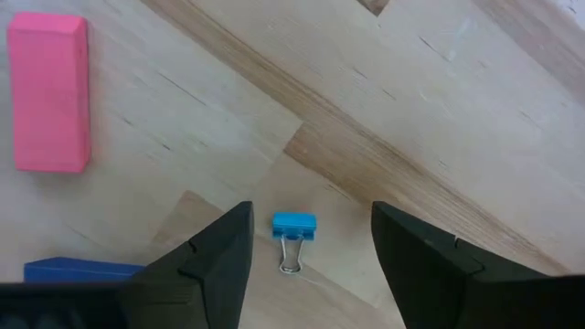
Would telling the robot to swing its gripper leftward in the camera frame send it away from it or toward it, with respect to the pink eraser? Toward it
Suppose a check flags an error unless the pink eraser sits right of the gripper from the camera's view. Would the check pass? No
